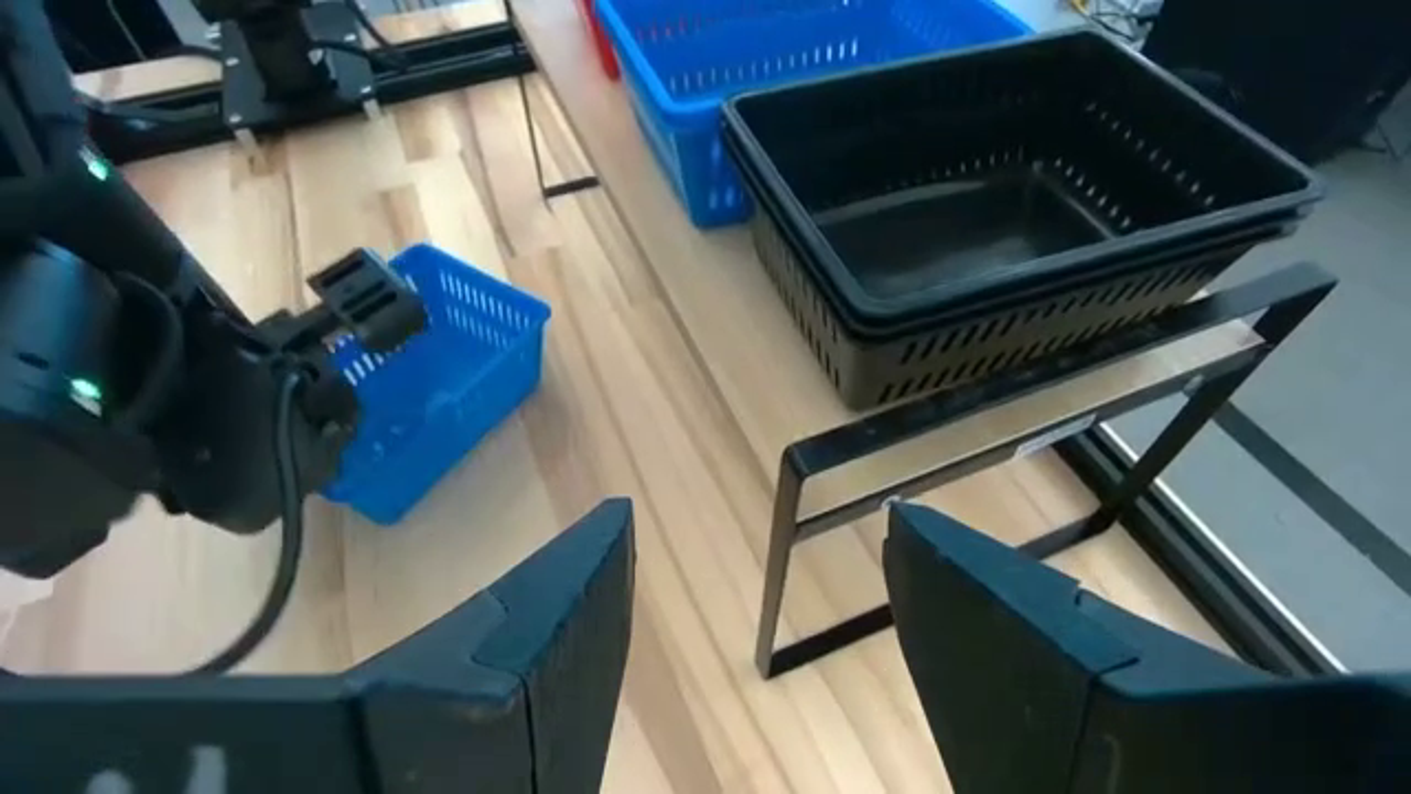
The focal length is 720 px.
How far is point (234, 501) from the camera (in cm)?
26.1
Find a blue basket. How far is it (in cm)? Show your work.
Position in the image: (457, 395)
Edges: (342, 502), (495, 278)
Apparent size = √((495 − 342)² + (502 − 278)²) = 271 px
Actual size ≈ 14.5 cm
Depth = focal length × actual size / apparent size = 720 × 14.5 / 271 = 38.5 cm
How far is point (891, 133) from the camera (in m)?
0.273
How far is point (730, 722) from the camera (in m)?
0.325
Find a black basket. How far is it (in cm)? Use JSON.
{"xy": [1010, 190], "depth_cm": 29.6}
